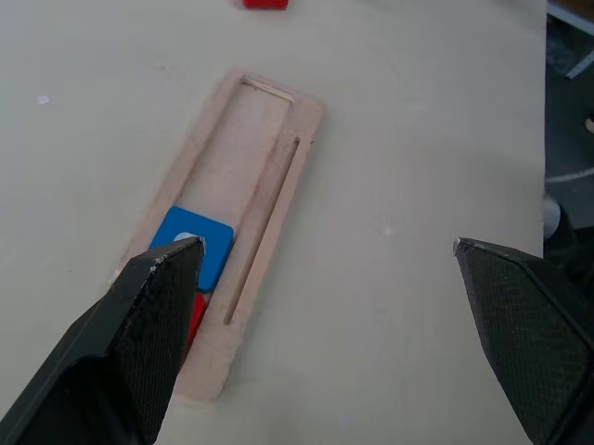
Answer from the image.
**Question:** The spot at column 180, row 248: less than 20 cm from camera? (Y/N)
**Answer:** Y.

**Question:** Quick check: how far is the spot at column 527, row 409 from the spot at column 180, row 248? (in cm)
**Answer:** 8.0

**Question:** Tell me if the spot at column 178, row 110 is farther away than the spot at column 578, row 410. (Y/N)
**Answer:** Y.

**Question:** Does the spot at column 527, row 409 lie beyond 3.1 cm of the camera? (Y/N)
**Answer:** Y.

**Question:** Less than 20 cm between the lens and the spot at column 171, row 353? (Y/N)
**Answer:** Y.

